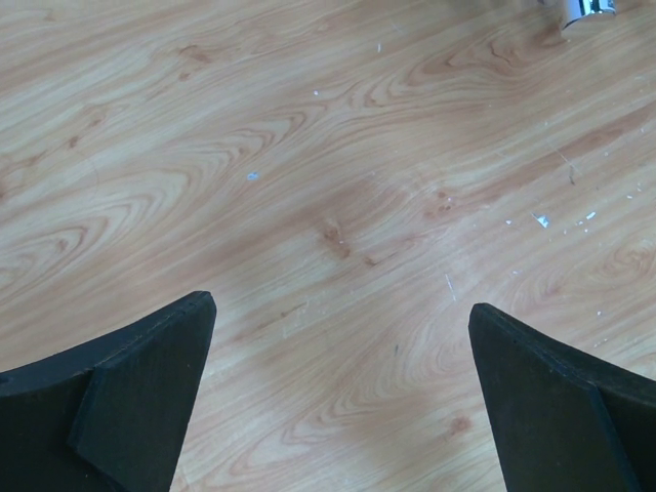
| the surface at 257,112 depth value (cm) | 34.7 |
| the surface at 578,211 depth value (cm) | 35.2 |
| the surface at 175,36 depth value (cm) | 34.9 |
| the surface at 573,416 depth value (cm) | 7.8 |
| the surface at 419,272 depth value (cm) | 34.1 |
